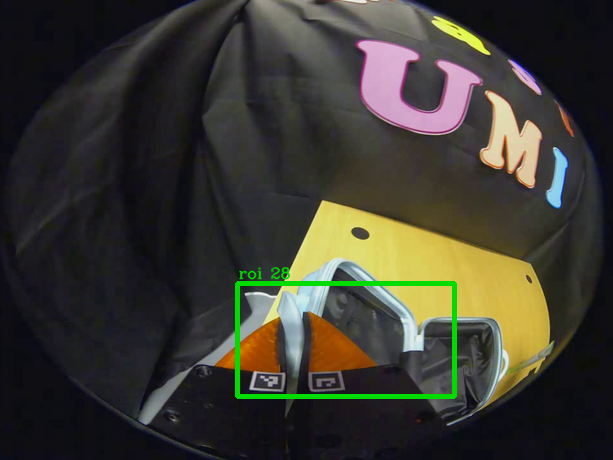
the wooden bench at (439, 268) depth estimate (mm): 475
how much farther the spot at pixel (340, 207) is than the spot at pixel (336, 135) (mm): 146
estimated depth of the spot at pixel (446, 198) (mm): 523
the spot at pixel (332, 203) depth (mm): 658
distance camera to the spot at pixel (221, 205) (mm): 688
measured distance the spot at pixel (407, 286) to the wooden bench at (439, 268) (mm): 151
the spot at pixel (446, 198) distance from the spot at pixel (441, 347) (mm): 478
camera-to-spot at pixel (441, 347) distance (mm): 273
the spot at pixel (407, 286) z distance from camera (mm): 421
